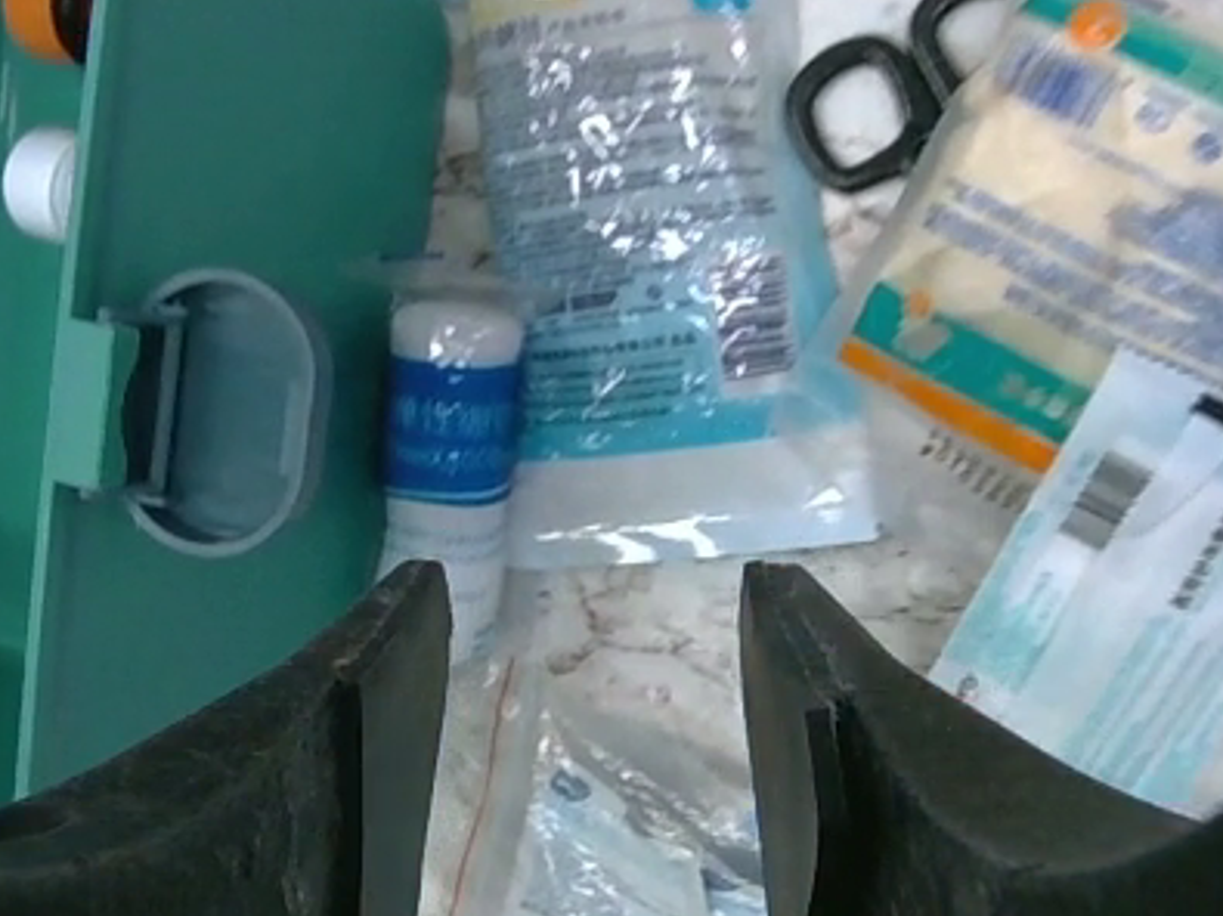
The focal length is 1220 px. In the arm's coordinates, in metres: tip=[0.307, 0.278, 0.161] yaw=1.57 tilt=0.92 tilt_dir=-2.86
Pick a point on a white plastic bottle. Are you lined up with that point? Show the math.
White plastic bottle: at (453, 351)
Spot straight below the gripper: (810, 508)
Offset right in the picture ≈ -0.072 m
Offset up in the picture ≈ 0.036 m
Picture right, in the arm's axes = (cos(yaw), sin(yaw)) = (cos(1.57), sin(1.57)) = (0.001, 1.000)
Picture up, in the arm's axes = (-sin(yaw), cos(yaw)) = (-1.000, 0.001)
Move = offset right × picture right + offset up × picture up = -0.072 × (0.001, 1.000) + 0.036 × (-1.000, 0.001) = (-0.036, -0.072) m
Goal = tip + move = (0.307, 0.278) + (-0.036, -0.072) = (0.271, 0.206) m
Length of the move = √((-0.036)² + (-0.072)²) = 0.080 m
Lined up (within 0.02 m)? 0.080 ≥ 0.02, so no
